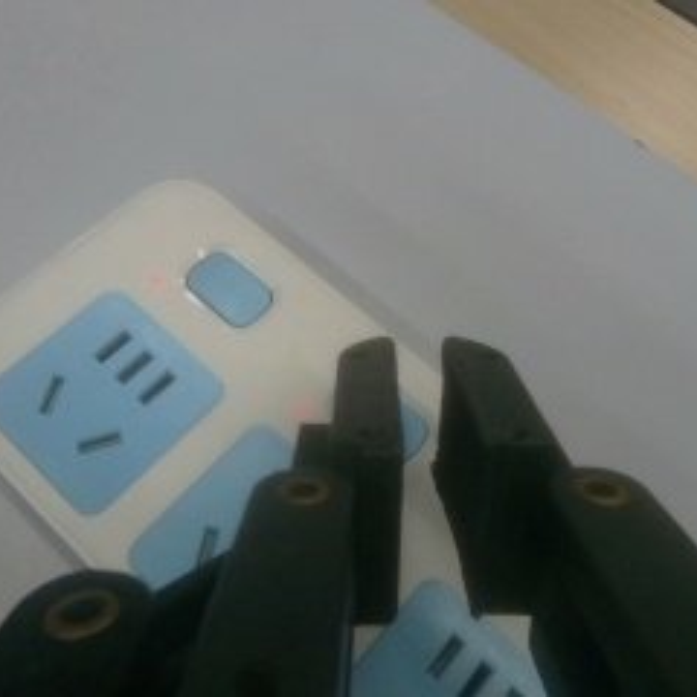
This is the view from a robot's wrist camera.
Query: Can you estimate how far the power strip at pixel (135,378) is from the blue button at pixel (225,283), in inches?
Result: 1.1 in
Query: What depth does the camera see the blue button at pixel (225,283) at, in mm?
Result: 133 mm
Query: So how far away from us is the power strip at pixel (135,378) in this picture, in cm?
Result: 12.3 cm
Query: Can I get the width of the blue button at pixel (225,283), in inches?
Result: 0.4 in
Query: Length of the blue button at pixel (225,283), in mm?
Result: 17 mm
